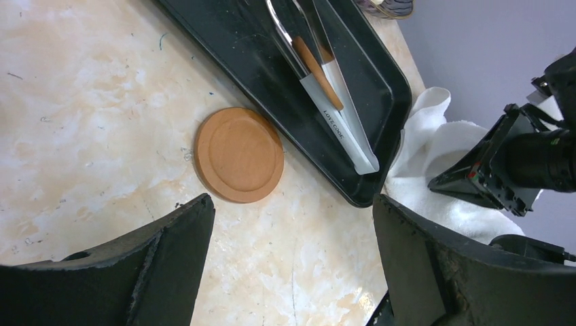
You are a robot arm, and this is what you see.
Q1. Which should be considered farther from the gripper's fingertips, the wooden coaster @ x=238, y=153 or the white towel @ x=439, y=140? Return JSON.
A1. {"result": "white towel"}

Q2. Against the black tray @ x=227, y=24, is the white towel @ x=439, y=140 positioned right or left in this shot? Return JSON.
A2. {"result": "right"}

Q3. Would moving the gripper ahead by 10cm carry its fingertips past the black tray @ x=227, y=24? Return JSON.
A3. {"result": false}

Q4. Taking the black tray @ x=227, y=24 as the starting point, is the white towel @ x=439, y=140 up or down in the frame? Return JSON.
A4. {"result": "down"}

